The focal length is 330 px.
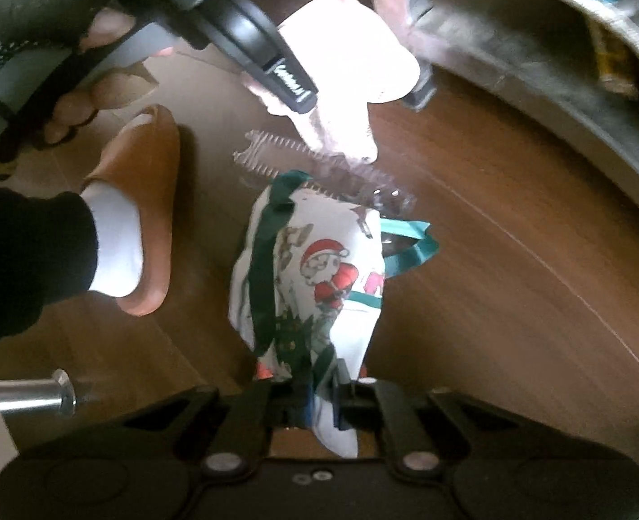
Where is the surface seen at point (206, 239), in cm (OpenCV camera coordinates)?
(-12.1, -2.3, 34.6)

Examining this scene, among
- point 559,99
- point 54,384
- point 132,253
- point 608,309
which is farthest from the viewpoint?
point 54,384

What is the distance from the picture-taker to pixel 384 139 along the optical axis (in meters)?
0.315

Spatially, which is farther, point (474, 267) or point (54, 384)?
point (54, 384)

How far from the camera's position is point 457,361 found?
0.853 ft

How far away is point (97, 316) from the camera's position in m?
0.379

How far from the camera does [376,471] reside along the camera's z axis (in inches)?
2.05

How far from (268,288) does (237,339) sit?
0.190 metres

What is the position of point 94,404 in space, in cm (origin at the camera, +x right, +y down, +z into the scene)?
(-32.0, 19.5, 36.0)

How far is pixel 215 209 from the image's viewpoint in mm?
350

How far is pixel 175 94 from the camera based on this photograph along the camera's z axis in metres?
0.416

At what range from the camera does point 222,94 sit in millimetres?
387

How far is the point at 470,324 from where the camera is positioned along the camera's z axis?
263 millimetres

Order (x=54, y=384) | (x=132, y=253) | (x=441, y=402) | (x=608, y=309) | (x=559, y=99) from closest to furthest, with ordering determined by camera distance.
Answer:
(x=441, y=402) → (x=559, y=99) → (x=608, y=309) → (x=132, y=253) → (x=54, y=384)

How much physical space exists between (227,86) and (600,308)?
1.622ft

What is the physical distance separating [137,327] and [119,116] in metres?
0.362

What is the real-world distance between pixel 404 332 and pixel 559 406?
0.558 ft

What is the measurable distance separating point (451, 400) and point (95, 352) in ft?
1.505

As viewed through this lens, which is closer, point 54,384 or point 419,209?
point 419,209

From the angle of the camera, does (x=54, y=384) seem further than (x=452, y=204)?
Yes

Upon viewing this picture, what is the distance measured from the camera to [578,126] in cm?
16.9

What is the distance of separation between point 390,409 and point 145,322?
0.357 m

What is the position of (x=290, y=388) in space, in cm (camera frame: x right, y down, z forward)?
(-0.9, 3.9, 9.7)
